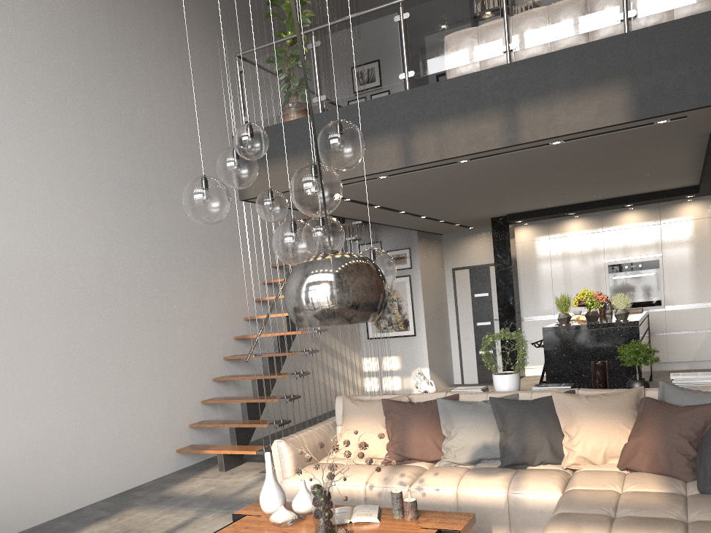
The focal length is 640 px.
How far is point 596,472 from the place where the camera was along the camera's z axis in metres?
3.77

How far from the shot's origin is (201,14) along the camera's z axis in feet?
26.4

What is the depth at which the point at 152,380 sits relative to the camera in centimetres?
644

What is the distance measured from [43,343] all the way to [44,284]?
1.65 feet

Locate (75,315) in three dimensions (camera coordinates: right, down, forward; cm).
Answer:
(-252, 44, 576)

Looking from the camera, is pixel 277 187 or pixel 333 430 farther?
pixel 277 187

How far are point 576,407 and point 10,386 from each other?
4357 mm

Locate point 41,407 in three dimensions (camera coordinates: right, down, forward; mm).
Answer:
(-2654, 1183, 5294)

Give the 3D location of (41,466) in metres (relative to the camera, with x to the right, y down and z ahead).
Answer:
(-2.64, 1.67, 5.19)

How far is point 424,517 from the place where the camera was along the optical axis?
3344 millimetres

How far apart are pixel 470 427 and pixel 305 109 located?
352cm

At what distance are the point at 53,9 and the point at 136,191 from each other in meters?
1.68

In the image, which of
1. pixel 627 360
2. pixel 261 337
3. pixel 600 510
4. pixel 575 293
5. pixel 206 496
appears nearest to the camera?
pixel 600 510

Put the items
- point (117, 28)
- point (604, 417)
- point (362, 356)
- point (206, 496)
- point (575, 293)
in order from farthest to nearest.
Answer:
point (362, 356) → point (575, 293) → point (117, 28) → point (206, 496) → point (604, 417)

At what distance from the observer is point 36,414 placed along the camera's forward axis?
5.24 m

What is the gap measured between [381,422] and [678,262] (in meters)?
5.94

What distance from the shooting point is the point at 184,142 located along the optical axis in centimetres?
745

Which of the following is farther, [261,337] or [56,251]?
[261,337]

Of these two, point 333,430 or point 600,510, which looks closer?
point 600,510

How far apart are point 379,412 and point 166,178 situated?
380 cm

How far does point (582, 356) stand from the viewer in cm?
627

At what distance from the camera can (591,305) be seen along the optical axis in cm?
634

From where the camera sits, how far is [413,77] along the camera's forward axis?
18.1 feet
